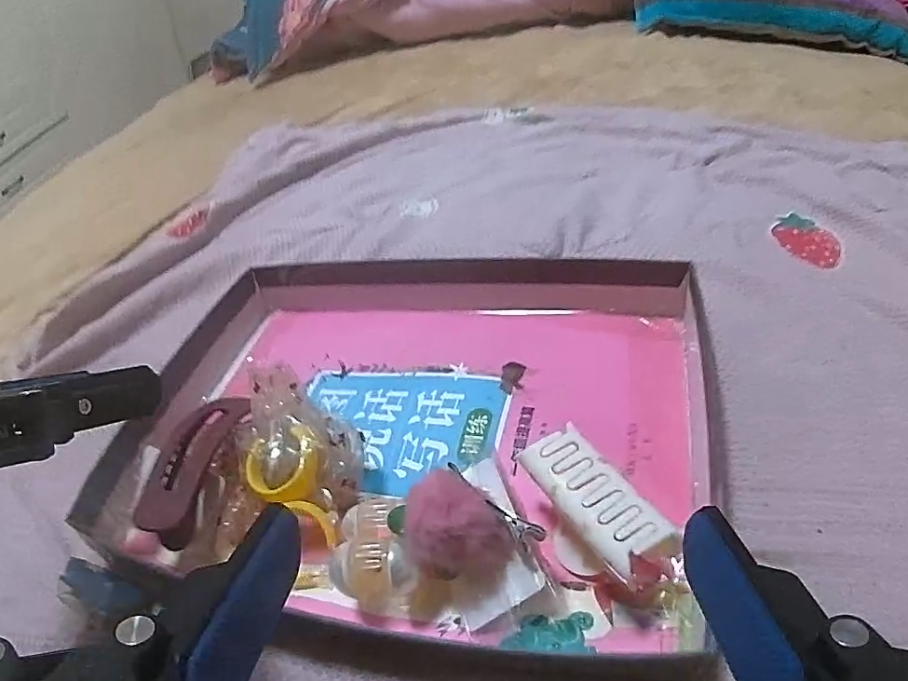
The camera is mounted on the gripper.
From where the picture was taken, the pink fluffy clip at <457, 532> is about 19.7 cm away.
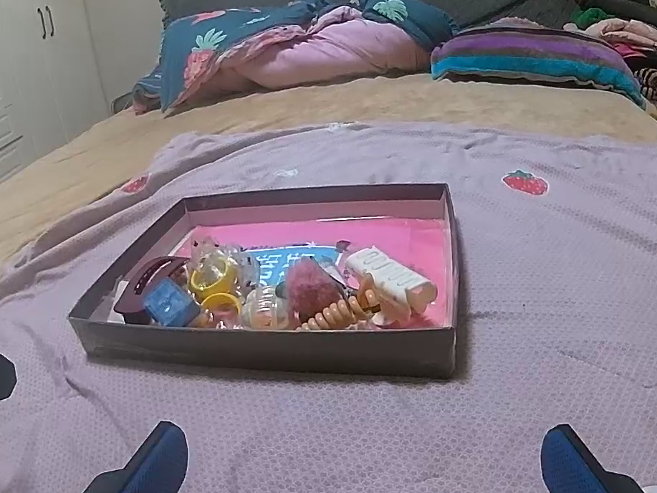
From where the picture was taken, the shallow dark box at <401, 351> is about 26.7 cm away.
